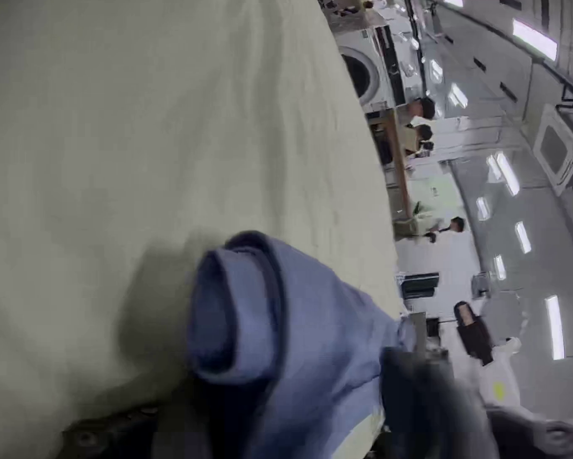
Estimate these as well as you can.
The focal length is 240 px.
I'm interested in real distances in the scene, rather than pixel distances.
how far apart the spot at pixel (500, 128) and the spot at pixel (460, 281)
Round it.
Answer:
roughly 15 feet
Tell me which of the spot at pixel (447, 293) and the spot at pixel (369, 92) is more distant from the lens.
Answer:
That's the spot at pixel (447, 293).
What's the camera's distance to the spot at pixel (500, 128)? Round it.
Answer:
The spot at pixel (500, 128) sits about 15 feet away.
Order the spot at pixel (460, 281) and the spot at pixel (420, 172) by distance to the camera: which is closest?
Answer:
the spot at pixel (460, 281)
